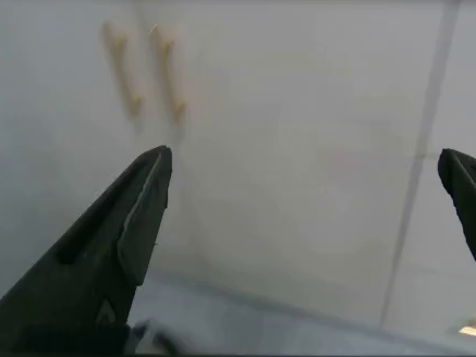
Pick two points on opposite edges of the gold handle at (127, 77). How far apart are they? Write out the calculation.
True span: about 14.4 cm
Endpoints: (109, 22), (138, 110)
Span in pixels = sqrt((138 - 109)^2 + (110 - 22)^2) = 93 px
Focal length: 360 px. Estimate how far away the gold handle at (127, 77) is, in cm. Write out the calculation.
Distance = focal length * true span / span in pixels = 360 * 14.4 / 93 = 55.7 cm
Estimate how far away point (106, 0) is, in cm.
48.6
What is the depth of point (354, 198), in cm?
59.9
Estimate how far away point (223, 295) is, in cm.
90.3
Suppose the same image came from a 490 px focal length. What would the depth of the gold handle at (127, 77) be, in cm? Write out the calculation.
Distance = focal length * true span / span in pixels = 490 * 14.4 / 93 = 75.9 cm
